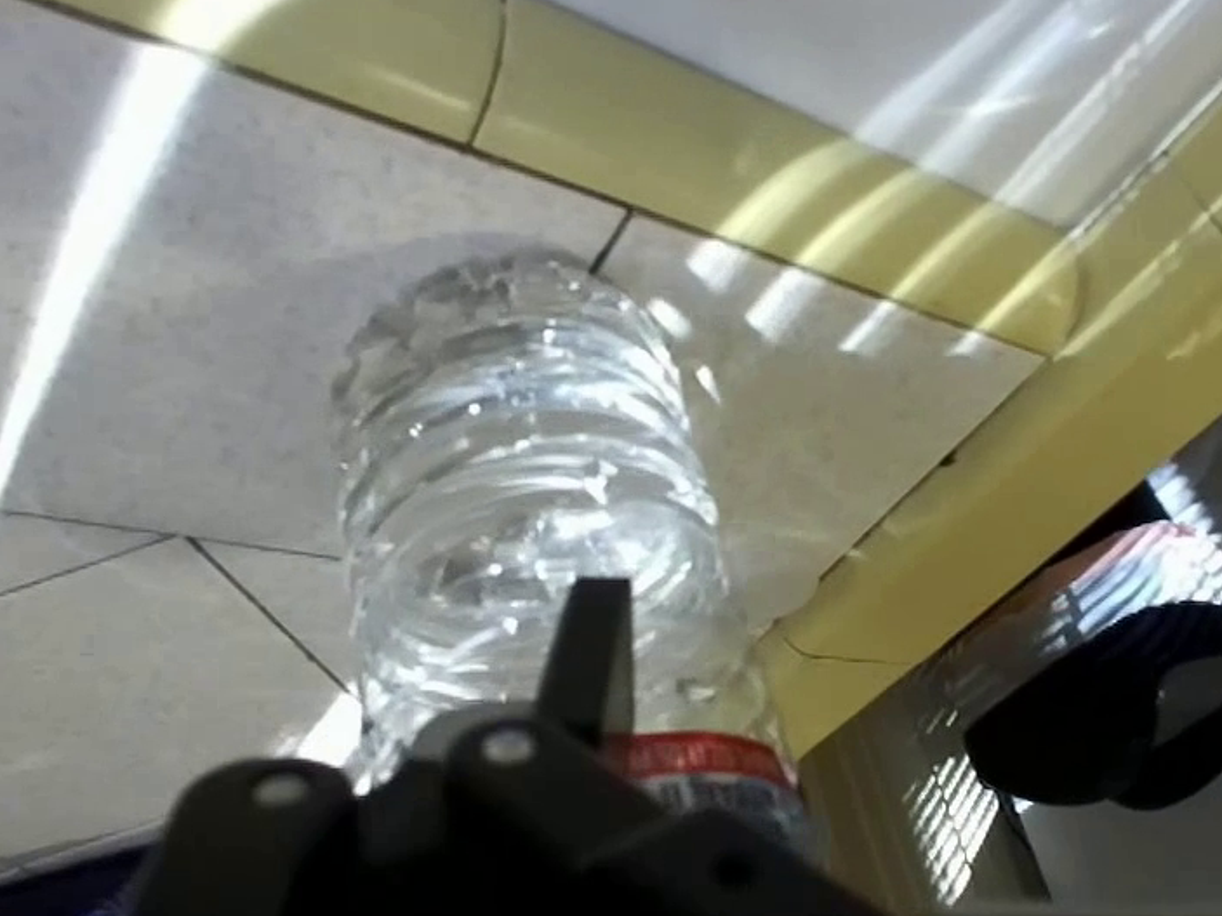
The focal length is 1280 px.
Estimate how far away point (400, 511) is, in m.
0.197
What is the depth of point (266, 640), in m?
0.293
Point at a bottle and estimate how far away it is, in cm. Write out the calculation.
Location: (522, 487)
Endpoints: (346, 564), (718, 548)
Apparent size = √((718 - 346)² + (564 - 548)²) = 372 px
Actual size ≈ 5.9 cm
Depth = focal length · actual size / apparent size = 1280 · 5.9 / 372 = 20.3 cm
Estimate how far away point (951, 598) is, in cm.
34.1
